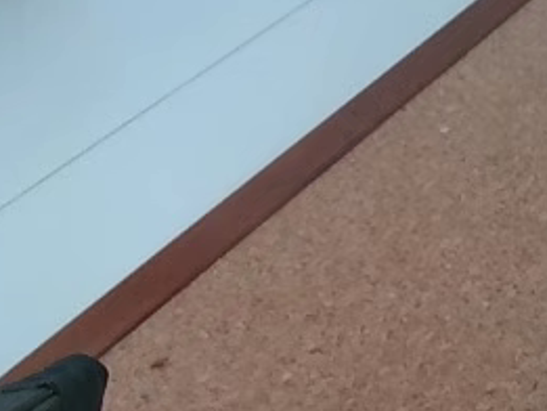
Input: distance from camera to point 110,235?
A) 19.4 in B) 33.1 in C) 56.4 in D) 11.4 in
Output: D) 11.4 in
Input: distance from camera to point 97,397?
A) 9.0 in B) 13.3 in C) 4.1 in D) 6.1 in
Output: C) 4.1 in
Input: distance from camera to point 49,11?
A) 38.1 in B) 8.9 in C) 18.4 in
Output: C) 18.4 in
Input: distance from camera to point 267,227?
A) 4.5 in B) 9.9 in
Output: B) 9.9 in
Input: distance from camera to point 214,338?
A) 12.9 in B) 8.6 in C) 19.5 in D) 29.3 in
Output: B) 8.6 in
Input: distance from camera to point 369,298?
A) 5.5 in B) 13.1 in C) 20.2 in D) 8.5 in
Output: D) 8.5 in
